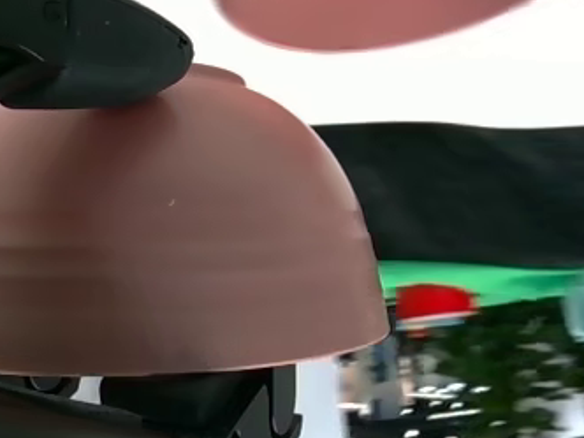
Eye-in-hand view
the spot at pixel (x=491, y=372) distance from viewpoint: 329 cm.
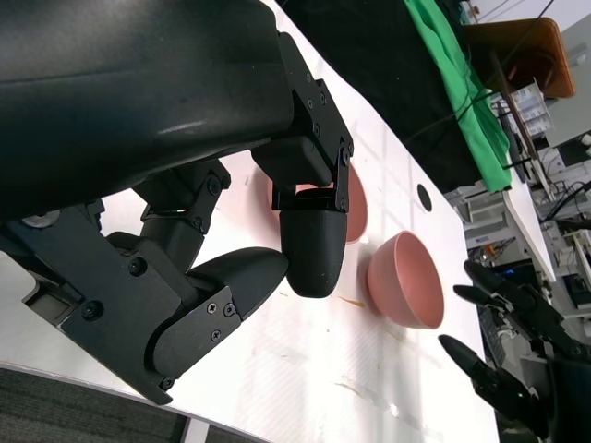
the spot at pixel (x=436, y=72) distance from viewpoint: 82 cm.
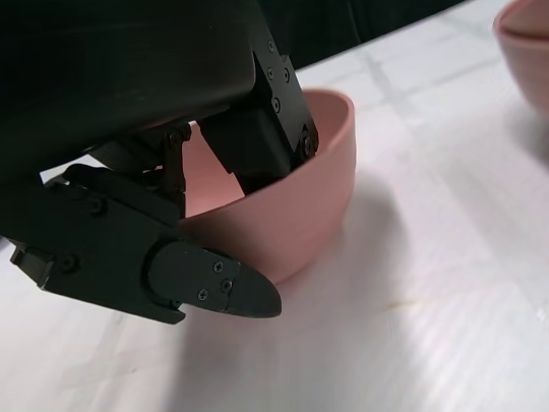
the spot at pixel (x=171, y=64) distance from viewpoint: 7 cm.
